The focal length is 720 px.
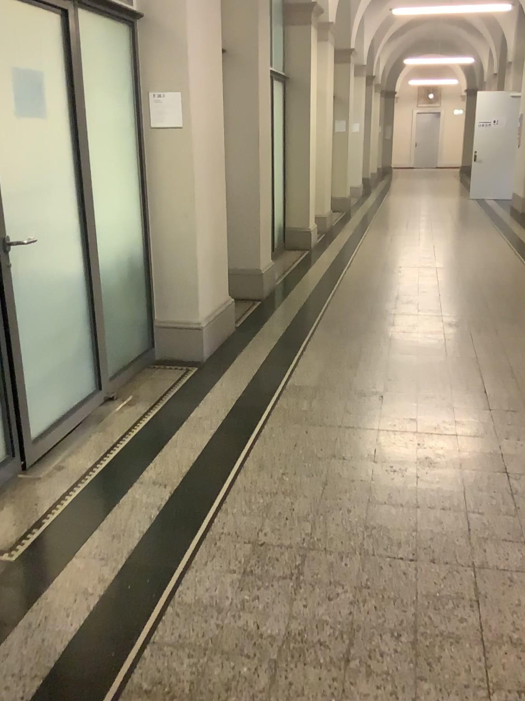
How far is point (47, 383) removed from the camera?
141 inches

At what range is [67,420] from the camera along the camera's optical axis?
380cm

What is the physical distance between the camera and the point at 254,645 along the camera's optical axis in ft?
7.19

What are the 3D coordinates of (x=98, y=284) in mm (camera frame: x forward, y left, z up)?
(4145, 935, 372)

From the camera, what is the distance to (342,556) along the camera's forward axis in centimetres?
265

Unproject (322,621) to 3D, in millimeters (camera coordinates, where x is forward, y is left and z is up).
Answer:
(2295, -191, -864)

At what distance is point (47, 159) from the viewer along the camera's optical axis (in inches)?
138

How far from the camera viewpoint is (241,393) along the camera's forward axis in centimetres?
434

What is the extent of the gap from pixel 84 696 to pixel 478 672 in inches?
44.0

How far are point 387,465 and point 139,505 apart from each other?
1.17 meters

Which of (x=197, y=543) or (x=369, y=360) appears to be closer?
(x=197, y=543)

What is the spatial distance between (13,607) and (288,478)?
1.33 metres

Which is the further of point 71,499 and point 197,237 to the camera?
point 197,237

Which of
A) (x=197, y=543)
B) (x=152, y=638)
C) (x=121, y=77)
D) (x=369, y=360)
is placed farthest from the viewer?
(x=369, y=360)

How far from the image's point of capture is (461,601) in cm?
238

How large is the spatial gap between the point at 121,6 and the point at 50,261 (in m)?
1.72

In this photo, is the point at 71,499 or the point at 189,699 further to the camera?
the point at 71,499

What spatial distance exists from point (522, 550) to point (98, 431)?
87.1 inches

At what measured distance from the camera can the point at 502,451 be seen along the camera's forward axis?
3.52 meters

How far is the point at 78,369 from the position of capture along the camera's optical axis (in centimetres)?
397

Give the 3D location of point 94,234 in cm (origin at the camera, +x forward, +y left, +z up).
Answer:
(409, 94, 65)

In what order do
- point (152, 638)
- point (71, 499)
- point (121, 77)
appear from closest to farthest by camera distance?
point (152, 638) < point (71, 499) < point (121, 77)

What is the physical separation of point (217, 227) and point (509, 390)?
7.24 ft
